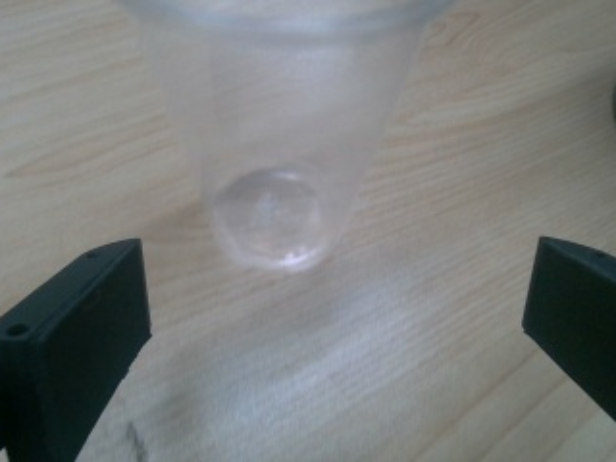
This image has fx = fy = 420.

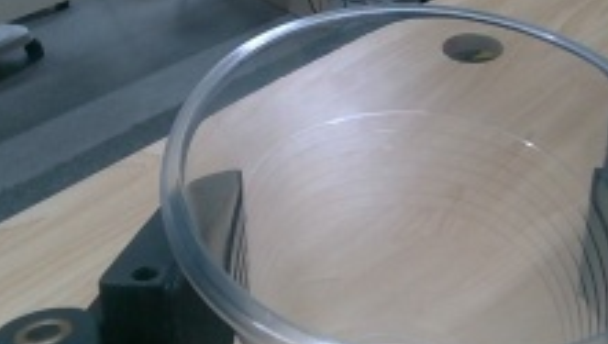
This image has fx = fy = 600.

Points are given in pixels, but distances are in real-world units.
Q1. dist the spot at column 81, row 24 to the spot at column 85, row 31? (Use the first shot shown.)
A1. ~0.008 m

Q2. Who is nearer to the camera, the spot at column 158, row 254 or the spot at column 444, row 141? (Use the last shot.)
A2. the spot at column 158, row 254

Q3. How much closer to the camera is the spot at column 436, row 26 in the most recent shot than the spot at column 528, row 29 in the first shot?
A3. 0.120 m

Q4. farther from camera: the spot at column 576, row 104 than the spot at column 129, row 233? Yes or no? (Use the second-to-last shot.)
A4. yes

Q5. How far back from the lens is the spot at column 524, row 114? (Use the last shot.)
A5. ~0.126 m

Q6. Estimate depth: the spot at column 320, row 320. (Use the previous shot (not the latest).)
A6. ~0.138 m

